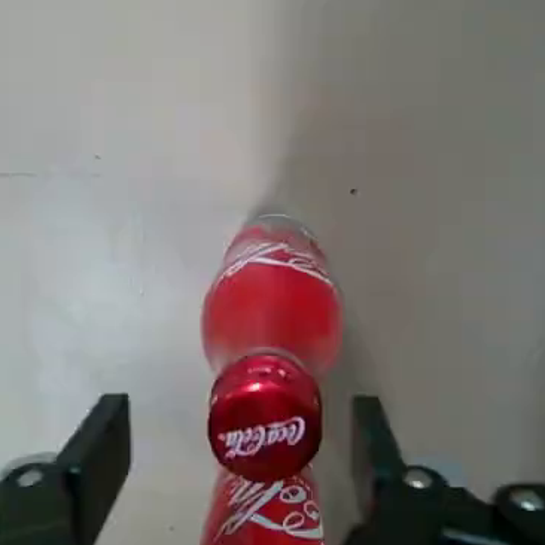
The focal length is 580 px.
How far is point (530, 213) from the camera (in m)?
0.310
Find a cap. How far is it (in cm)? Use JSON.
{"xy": [265, 399], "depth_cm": 13.4}
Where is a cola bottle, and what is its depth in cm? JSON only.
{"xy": [273, 320], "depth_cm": 17.7}
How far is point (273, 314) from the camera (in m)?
0.179
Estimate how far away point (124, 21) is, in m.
0.296
